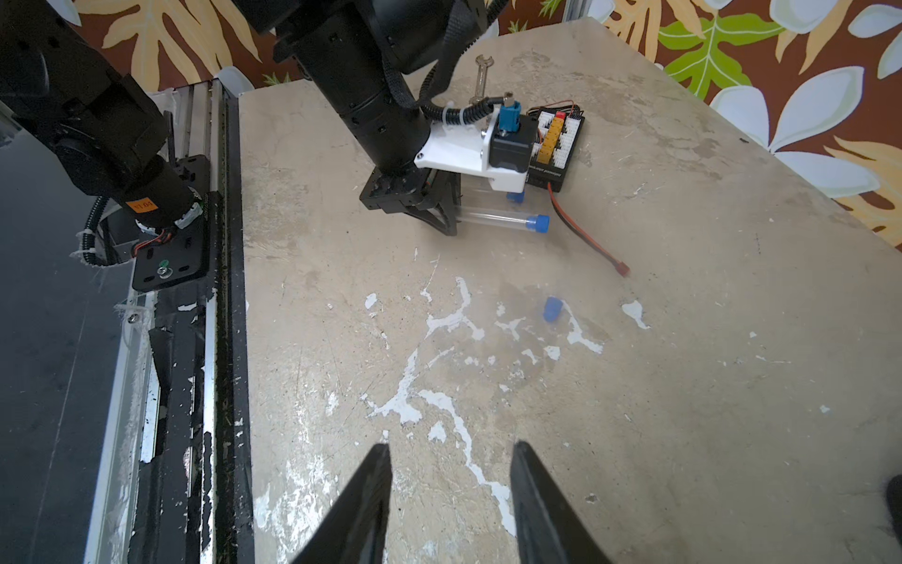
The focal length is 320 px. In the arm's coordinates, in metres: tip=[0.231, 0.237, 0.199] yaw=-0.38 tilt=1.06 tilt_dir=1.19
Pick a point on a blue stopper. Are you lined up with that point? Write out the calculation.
Blue stopper: pixel (552, 304)
Where the gripper would land if it went straight down: (449, 491)
Offset right in the picture ~ 0.102 m
Offset up in the picture ~ 0.149 m
Picture right, in the arm's axes = (cos(yaw), sin(yaw)) = (cos(-0.38), sin(-0.38)) = (0.929, -0.371)
Picture up, in the arm's axes = (-sin(yaw), cos(yaw)) = (0.371, 0.929)
Move = offset right * picture right + offset up * picture up = 0.102 * (0.929, -0.371) + 0.149 * (0.371, 0.929) = (0.150, 0.101) m
Target = tip + move = (0.231, 0.237) + (0.150, 0.101) = (0.381, 0.338) m
Distance to move = sqrt(0.150**2 + 0.101**2) = 0.181 m
Lined up (within 0.02 m)? 0.181 >= 0.02, so no
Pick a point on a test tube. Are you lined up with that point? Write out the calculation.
Test tube: pixel (518, 220)
Where the gripper would land if it went straight down: (449, 491)
Offset right in the picture ~ 0.073 m
Offset up in the picture ~ 0.233 m
Picture right, in the arm's axes = (cos(yaw), sin(yaw)) = (cos(-0.38), sin(-0.38)) = (0.929, -0.371)
Picture up, in the arm's axes = (-sin(yaw), cos(yaw)) = (0.371, 0.929)
Move = offset right * picture right + offset up * picture up = 0.073 * (0.929, -0.371) + 0.233 * (0.371, 0.929) = (0.154, 0.189) m
Target = tip + move = (0.231, 0.237) + (0.154, 0.189) = (0.385, 0.426) m
Distance to move = sqrt(0.154**2 + 0.189**2) = 0.244 m
Lined up (within 0.02 m)? 0.244 >= 0.02, so no
